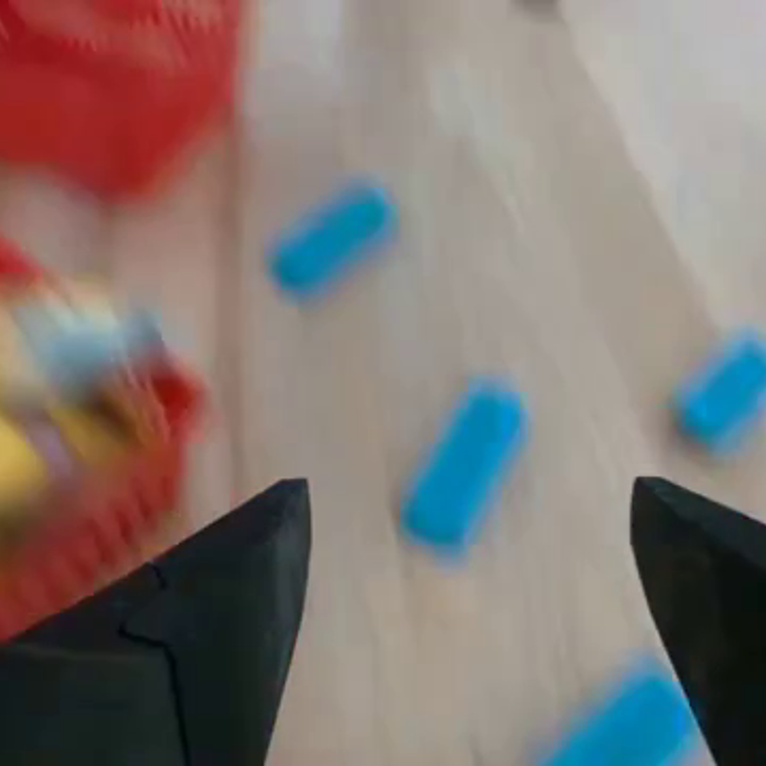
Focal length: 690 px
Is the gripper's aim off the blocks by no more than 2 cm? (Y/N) N
